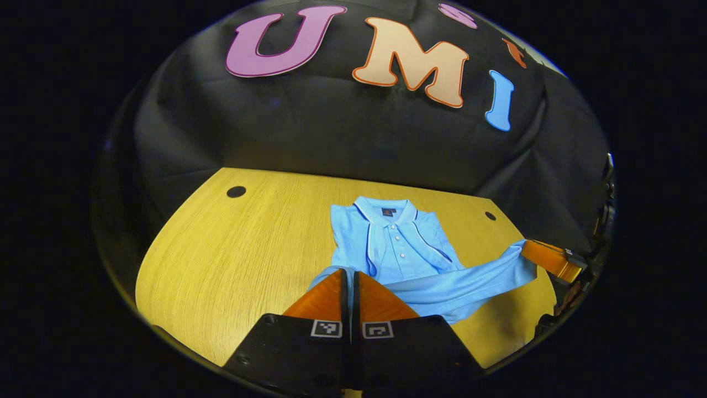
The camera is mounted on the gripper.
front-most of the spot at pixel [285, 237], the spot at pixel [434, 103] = spot at pixel [285, 237]
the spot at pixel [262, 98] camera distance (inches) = 12.8
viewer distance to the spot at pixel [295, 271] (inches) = 9.5
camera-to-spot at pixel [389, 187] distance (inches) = 20.7
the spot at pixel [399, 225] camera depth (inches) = 14.1
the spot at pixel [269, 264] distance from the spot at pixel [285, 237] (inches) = 2.7
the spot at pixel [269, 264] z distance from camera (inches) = 9.5
